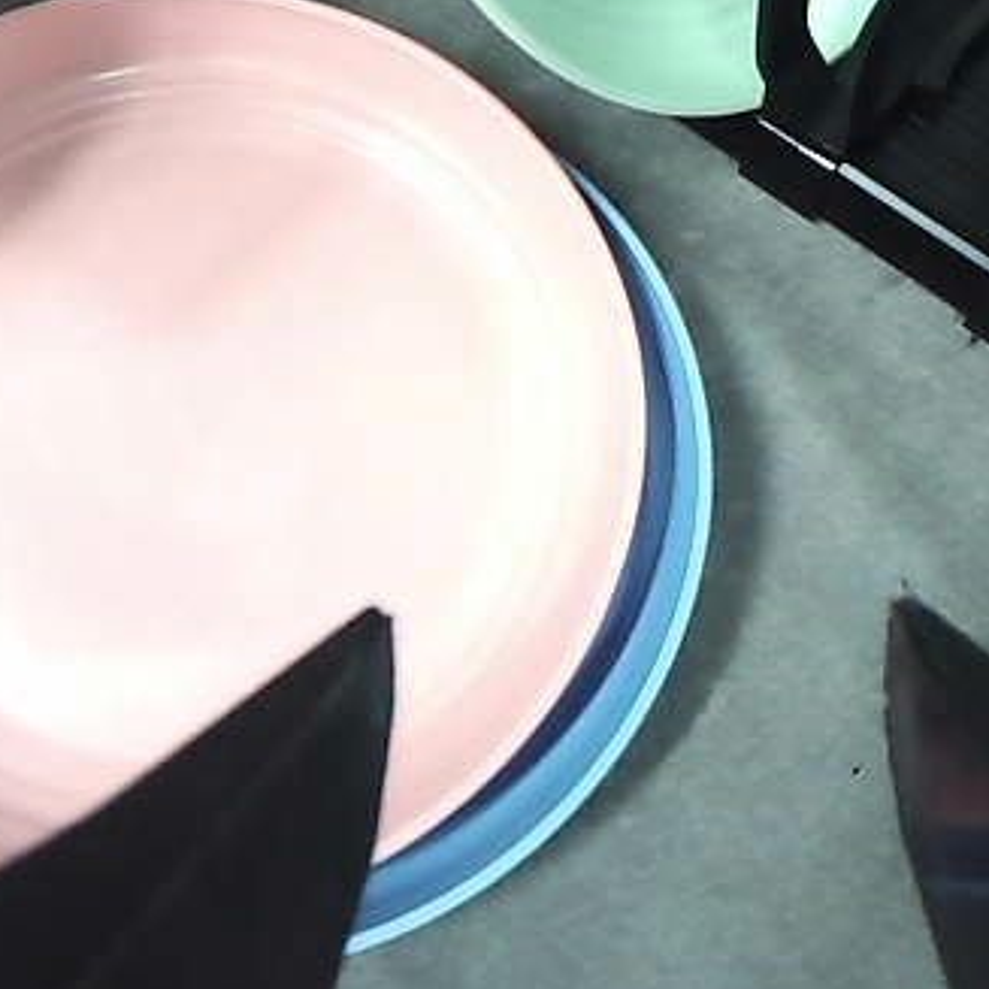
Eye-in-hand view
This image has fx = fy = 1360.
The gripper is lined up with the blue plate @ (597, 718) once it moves 0 inches left and 4 inches down.
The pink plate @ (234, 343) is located 9 inches from the end effector's fingertips.
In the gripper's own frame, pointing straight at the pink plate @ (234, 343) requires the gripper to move down.
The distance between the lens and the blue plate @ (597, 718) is 11 inches.
